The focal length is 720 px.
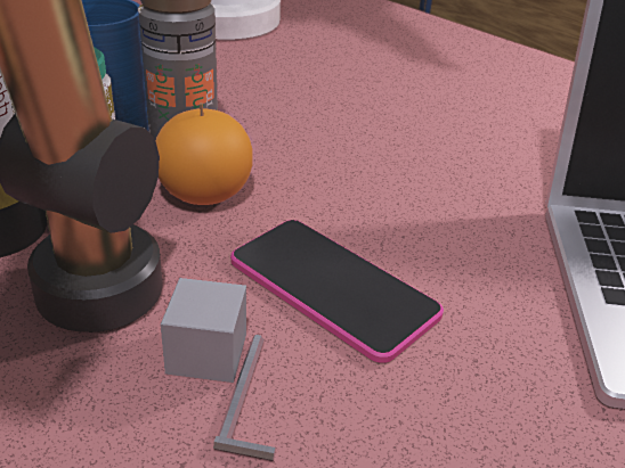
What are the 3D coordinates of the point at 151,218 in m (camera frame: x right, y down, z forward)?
(-0.126, -0.012, 0.558)

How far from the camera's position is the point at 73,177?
0.39 m

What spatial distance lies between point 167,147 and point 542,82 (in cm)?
46.4

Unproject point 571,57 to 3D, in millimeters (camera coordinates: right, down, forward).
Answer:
(975, -666, 2743)

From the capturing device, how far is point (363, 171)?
632 mm

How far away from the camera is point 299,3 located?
983 mm

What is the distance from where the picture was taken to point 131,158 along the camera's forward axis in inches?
16.22

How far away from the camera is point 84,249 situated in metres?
0.43

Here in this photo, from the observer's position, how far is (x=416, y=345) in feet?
1.51

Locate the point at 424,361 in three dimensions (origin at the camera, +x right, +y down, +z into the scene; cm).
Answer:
(6.9, 7.9, 45.0)

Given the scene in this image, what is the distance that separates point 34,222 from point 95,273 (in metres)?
0.11

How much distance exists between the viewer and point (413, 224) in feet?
1.87

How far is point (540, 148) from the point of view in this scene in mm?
681

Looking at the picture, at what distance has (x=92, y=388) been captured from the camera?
0.42 m
